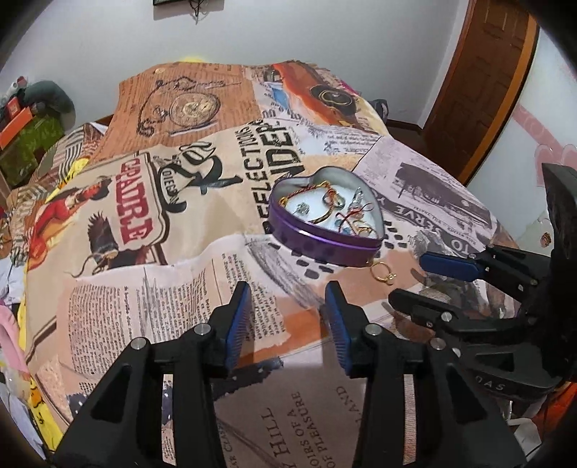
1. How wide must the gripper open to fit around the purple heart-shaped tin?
around 0.095 meters
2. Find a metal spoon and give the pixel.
not found
